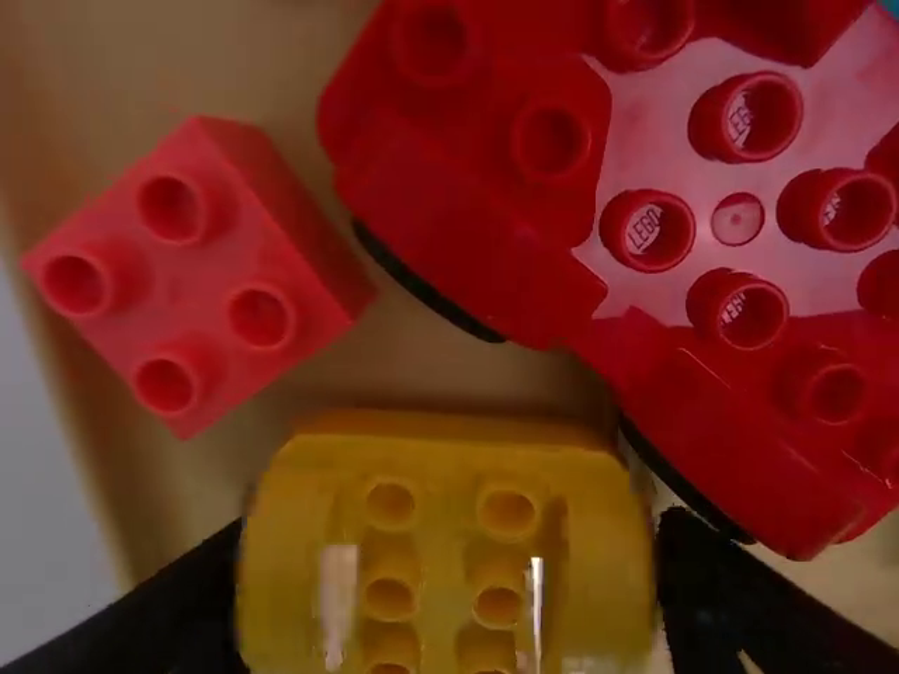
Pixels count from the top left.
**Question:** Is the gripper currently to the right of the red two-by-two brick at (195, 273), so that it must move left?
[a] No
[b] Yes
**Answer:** b

